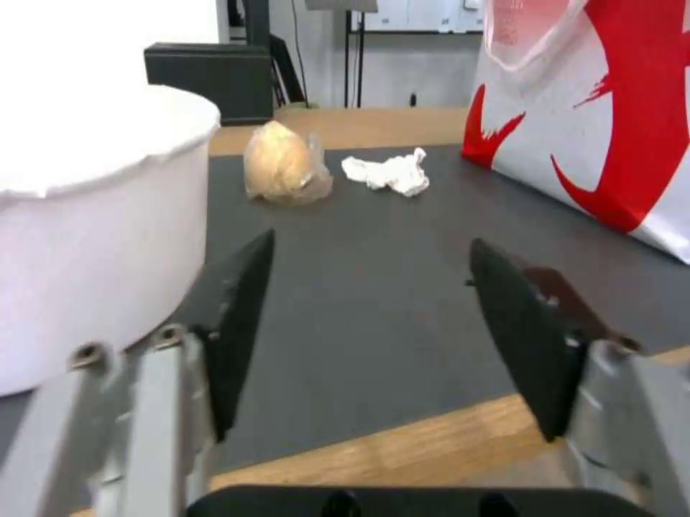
[request] In three-dimensional space, how far apart are point column 213, row 386 and the crumpled tissue @ column 388, row 172? Use a full sentence.
[reply] In the real scene, point column 213, row 386 and the crumpled tissue @ column 388, row 172 are separated by 359 mm, point to point.
[request] How far does the balled plastic wrap @ column 283, row 168 lie from the point of view of this shot? Use a full sentence.
[reply] The balled plastic wrap @ column 283, row 168 sits 374 mm from the camera.
[request] The crumpled tissue @ column 388, row 172: less than 230 mm from camera? True or false?
[reply] False
[request] How far does the camera sit from point column 422, row 444? Use a full sentence.
[reply] Seen from the camera, point column 422, row 444 lies at a depth of 181 mm.
[request] What's the depth of point column 551, row 22 in this frame? Use a full sentence.
[reply] The distance between the lens and point column 551, row 22 is 332 mm.
[request] Determine the additional camera distance of point column 414, row 118 over point column 228, row 478. Use a full sentence.
[reply] From the camera, point column 414, row 118 is more distant than point column 228, row 478 by 563 mm.
[request] What distance is point column 387, row 466 from the camera at? Use a full sentence.
[reply] The camera depth at point column 387, row 466 is 171 mm.
